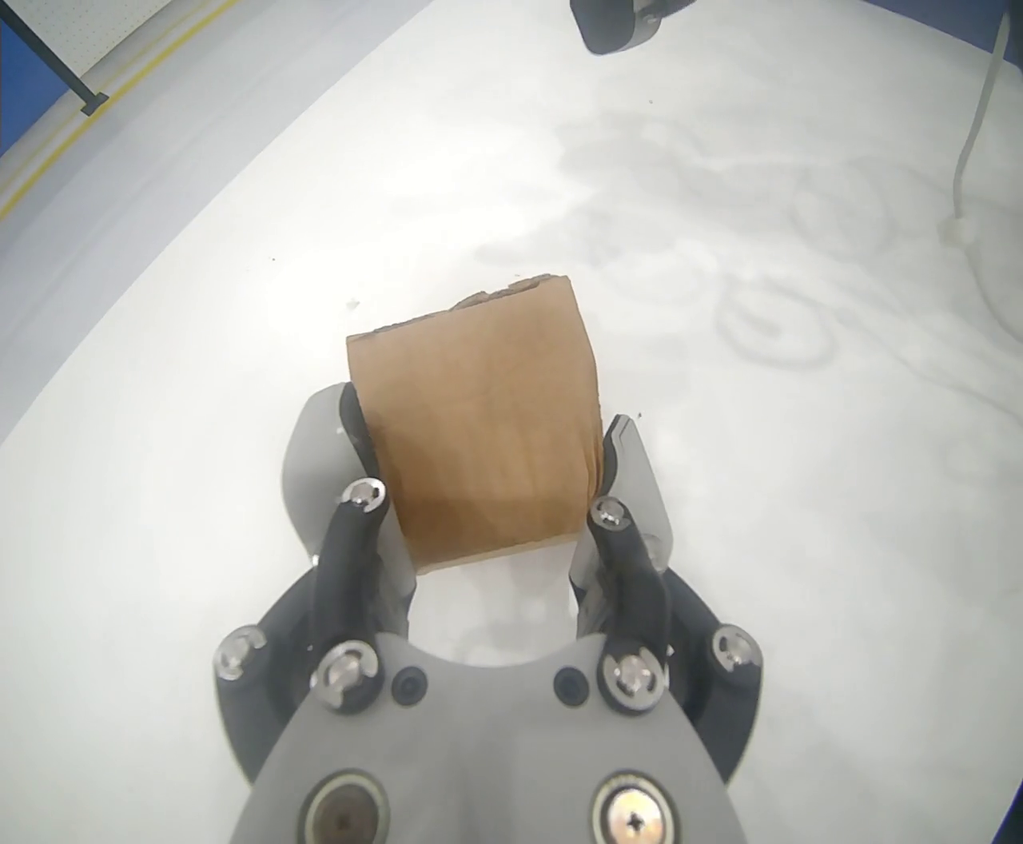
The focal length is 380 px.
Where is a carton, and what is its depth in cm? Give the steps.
Position in the image: (481, 423)
Edge pixels: (454, 306), (527, 547)
Span in the image = sqrt((527 - 454)^2 + (547 - 306)^2) = 252 px
Real span ≈ 7.8 cm
Distance from the camera = focal length * real span / span in the image = 380 * 7.8 / 252 = 11.8 cm
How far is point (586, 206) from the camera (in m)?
0.245
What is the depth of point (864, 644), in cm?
15.2
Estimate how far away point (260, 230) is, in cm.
28.8
